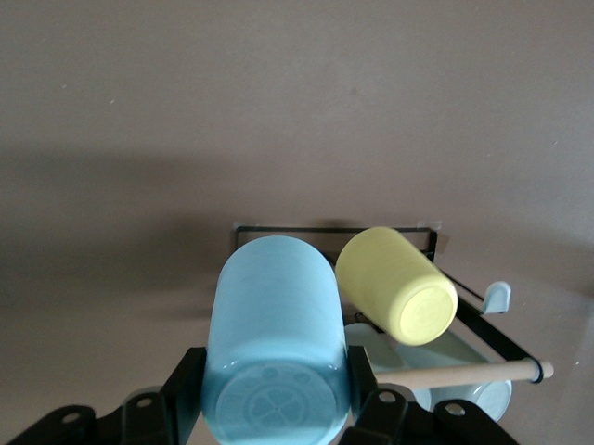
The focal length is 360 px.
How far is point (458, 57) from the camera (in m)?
0.37
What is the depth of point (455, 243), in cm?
43.9
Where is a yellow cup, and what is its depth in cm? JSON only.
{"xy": [397, 286], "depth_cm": 28.1}
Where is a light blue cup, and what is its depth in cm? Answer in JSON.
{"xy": [276, 343], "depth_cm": 13.6}
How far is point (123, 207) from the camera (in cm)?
34.9
